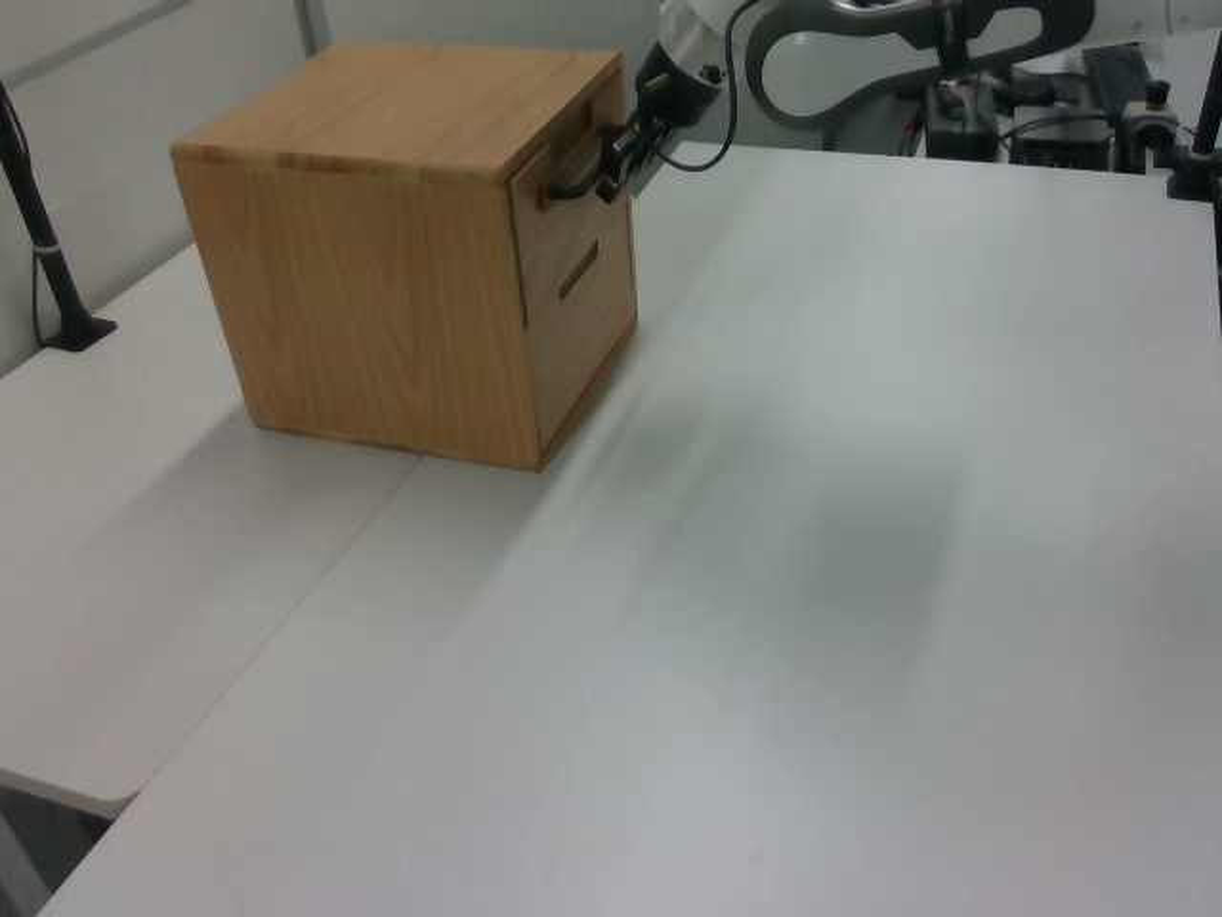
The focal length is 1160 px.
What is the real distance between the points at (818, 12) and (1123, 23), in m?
0.224
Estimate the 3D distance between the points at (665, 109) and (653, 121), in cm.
2.1
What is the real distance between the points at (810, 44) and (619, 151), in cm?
24.6
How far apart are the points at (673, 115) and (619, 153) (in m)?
0.060
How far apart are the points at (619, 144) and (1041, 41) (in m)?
0.387
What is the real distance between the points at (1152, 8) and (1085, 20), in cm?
5.0
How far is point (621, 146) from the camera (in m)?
1.093
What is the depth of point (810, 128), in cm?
95.5
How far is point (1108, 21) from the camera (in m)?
0.862
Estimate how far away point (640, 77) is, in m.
1.082
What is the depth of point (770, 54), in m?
0.915
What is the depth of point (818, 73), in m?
0.906
